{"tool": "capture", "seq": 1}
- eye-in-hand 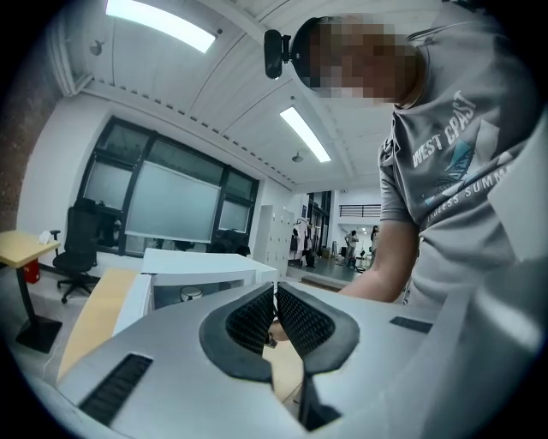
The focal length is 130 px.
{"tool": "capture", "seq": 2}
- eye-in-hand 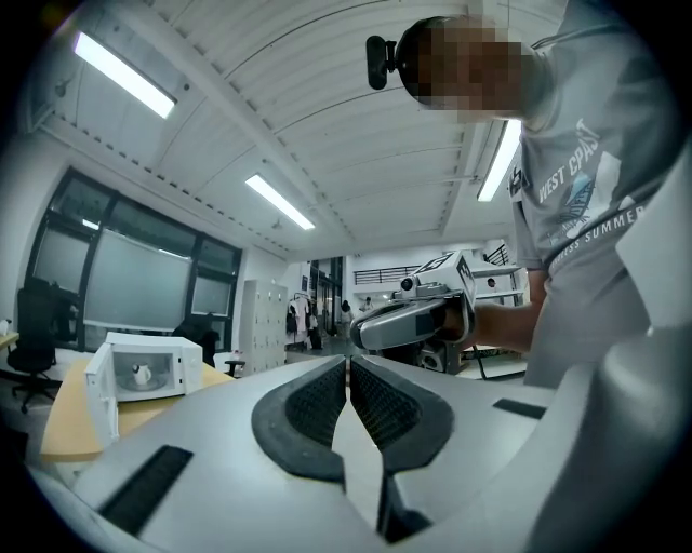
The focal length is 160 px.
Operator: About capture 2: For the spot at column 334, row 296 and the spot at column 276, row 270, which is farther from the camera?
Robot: spot at column 334, row 296
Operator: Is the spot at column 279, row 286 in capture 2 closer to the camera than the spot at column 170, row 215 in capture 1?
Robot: Nope
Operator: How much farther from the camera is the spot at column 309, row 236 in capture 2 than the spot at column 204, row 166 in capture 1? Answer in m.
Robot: 1.07
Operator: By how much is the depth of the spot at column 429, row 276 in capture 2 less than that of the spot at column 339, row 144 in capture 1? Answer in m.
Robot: 1.68
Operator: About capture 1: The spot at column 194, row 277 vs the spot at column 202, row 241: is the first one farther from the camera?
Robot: Nope
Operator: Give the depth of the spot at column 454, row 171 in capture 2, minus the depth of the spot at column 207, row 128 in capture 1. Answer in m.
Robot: -0.33
